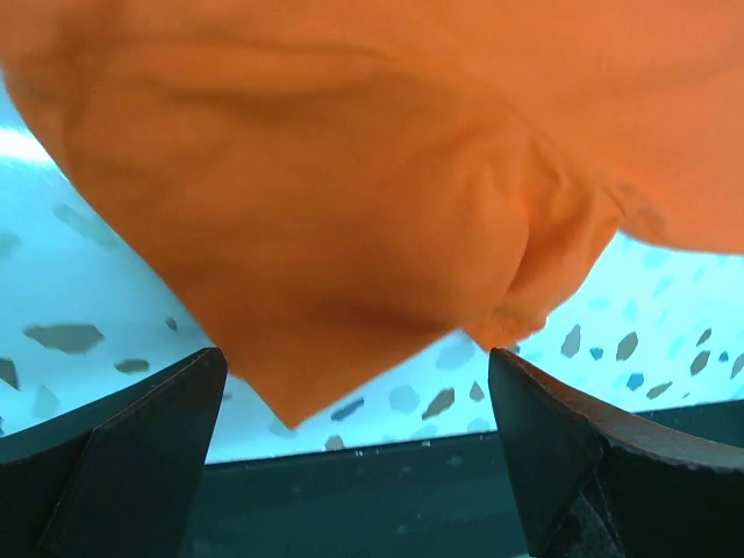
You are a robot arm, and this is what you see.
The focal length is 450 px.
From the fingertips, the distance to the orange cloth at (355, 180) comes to 2.3in.
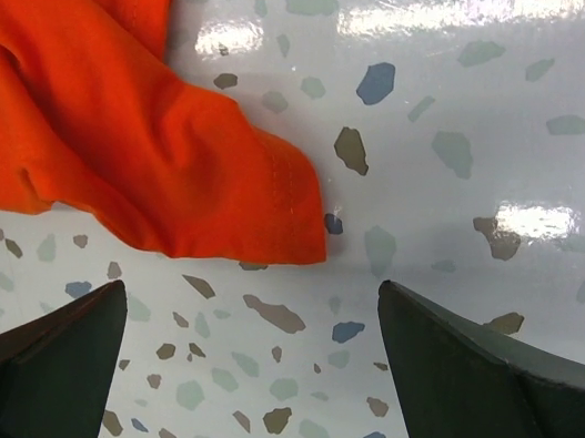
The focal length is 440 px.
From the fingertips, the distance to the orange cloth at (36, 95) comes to 4.6in.
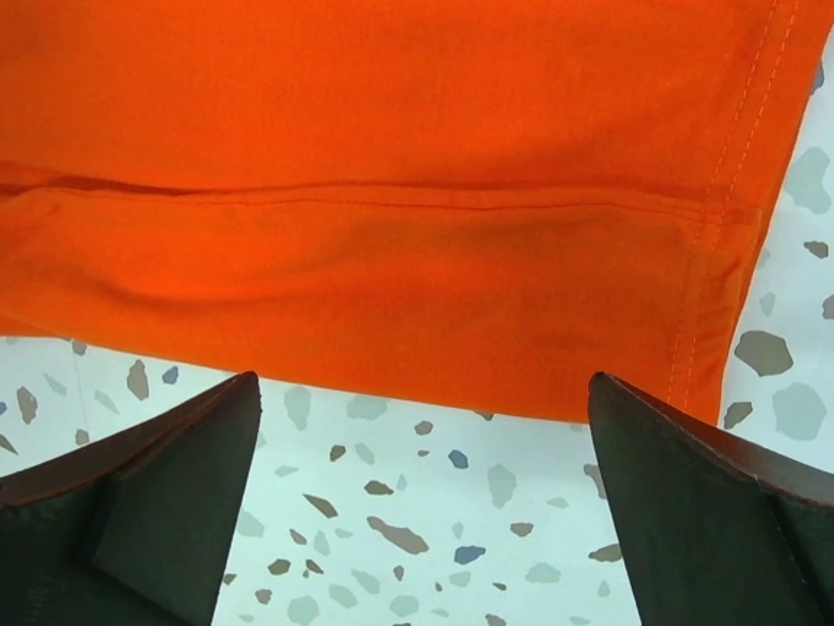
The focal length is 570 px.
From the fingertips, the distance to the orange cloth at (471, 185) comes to 3.6in.
